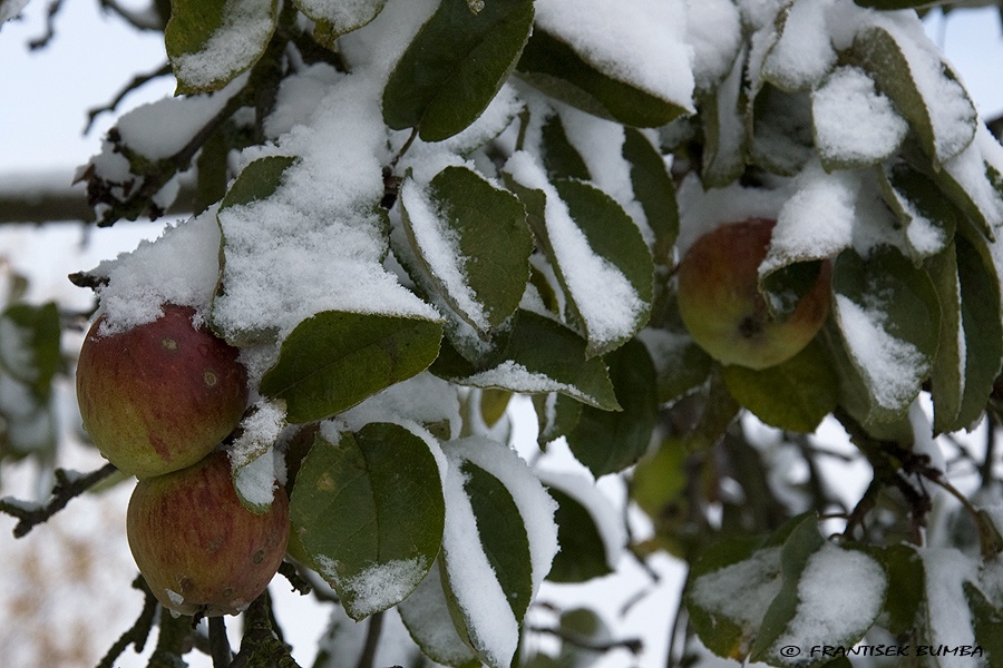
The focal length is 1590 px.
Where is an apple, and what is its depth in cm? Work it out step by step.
Location: (159, 393)
Edges: (81, 409), (246, 373)
Apparent size = sqrt((246 - 81)^2 + (409 - 373)^2) = 169 px
Physical size ≈ 6.1 cm
Depth = focal length * physical size / apparent size = 1590 * 6.1 / 169 = 57.4 cm
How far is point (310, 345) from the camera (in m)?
0.540
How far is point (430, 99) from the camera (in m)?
0.607
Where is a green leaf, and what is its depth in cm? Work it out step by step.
Location: (370, 514)
Edges: (368, 425), (372, 612)
Apparent size = sqrt((372 - 368)^2 + (612 - 425)^2) = 187 px
Physical size ≈ 6.7 cm
Depth = focal length * physical size / apparent size = 1590 * 6.7 / 187 = 57.0 cm
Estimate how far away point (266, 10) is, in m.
0.595
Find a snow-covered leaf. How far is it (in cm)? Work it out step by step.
Location: (590, 253)
Edges: (523, 153), (636, 331)
Apparent size = sqrt((636 - 523)^2 + (331 - 153)^2) = 211 px
Physical size ≈ 8.2 cm
Depth = focal length * physical size / apparent size = 1590 * 8.2 / 211 = 61.8 cm
